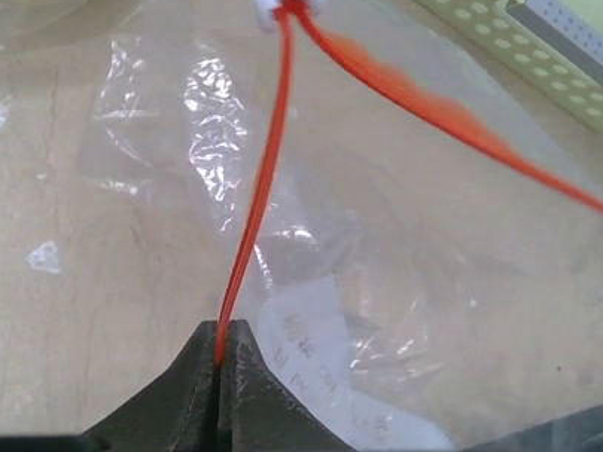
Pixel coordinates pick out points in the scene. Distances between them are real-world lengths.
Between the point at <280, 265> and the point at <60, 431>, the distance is 149 millimeters.
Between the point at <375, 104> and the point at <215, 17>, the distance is 101 millimeters.
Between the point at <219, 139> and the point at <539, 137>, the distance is 201 millimeters.
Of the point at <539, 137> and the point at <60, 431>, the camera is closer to the point at <60, 431>.
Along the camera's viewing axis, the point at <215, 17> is 299 millimeters out.
